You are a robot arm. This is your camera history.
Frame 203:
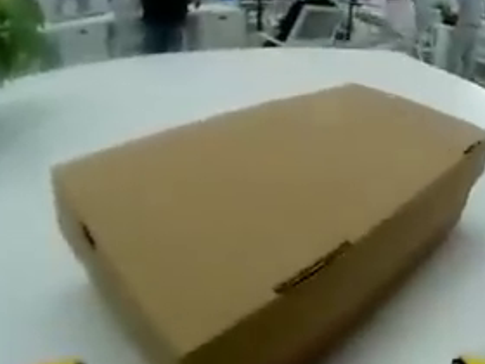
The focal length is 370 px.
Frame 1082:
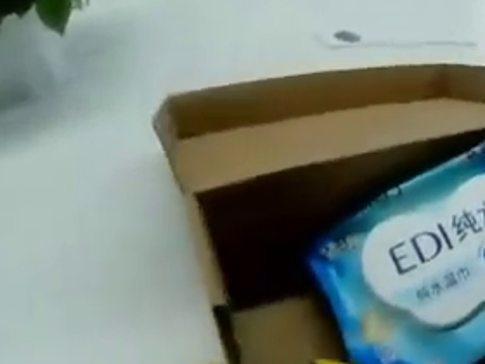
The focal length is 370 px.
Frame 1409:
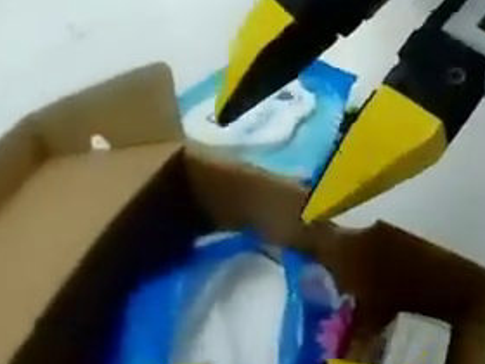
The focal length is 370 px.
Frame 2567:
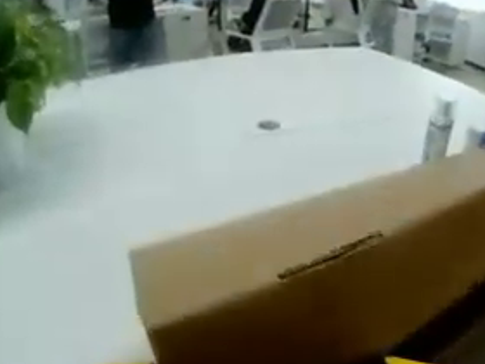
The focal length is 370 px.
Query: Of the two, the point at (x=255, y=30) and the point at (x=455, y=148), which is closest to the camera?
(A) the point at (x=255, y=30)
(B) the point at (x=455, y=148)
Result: (B) the point at (x=455, y=148)
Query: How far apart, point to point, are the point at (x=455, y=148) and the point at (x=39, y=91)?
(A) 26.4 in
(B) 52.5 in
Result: (A) 26.4 in
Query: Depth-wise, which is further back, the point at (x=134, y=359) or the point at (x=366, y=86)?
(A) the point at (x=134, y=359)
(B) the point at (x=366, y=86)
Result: (B) the point at (x=366, y=86)
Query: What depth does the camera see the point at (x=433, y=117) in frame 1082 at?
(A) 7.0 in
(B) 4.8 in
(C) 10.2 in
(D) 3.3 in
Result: (C) 10.2 in
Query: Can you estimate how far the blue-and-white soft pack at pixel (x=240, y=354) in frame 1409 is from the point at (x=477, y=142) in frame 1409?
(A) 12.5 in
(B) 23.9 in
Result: (A) 12.5 in
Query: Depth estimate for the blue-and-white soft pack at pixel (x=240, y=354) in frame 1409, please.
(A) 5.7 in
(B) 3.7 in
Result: (A) 5.7 in
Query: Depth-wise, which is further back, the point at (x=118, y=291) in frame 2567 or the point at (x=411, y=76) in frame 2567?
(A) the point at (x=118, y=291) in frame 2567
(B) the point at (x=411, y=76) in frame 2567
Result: (B) the point at (x=411, y=76) in frame 2567
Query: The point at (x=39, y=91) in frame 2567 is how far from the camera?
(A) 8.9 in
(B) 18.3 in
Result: (B) 18.3 in
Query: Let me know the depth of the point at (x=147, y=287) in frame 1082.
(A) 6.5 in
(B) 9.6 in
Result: (B) 9.6 in
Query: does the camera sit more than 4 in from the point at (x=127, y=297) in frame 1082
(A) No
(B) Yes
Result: (B) Yes
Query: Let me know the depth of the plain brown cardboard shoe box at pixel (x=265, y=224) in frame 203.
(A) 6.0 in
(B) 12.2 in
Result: (A) 6.0 in
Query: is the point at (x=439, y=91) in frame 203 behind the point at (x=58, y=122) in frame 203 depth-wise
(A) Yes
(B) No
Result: (A) Yes
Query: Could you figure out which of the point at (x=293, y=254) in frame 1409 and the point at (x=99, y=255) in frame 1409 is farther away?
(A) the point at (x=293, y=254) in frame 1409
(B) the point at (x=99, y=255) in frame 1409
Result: (A) the point at (x=293, y=254) in frame 1409
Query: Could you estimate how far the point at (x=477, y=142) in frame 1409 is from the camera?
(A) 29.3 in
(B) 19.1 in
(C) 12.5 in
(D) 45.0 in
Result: (C) 12.5 in
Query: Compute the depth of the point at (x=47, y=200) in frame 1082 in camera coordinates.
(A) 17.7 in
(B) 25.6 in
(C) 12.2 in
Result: (C) 12.2 in
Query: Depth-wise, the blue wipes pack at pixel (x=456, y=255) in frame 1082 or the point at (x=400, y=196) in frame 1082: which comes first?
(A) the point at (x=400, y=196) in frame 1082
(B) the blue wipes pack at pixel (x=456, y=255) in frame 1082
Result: (B) the blue wipes pack at pixel (x=456, y=255) in frame 1082
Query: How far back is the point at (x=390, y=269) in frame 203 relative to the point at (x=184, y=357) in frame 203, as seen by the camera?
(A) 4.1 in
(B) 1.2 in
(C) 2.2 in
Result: (A) 4.1 in
